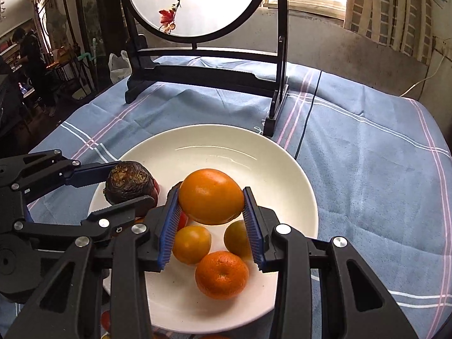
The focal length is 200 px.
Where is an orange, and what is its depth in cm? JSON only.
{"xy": [211, 198], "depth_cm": 10.2}
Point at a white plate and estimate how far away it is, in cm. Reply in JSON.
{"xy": [251, 159], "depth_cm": 24.9}
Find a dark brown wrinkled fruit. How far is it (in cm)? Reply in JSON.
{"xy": [130, 181], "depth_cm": 14.2}
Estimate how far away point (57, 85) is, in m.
2.530
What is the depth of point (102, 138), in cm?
34.0
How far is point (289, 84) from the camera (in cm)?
40.8
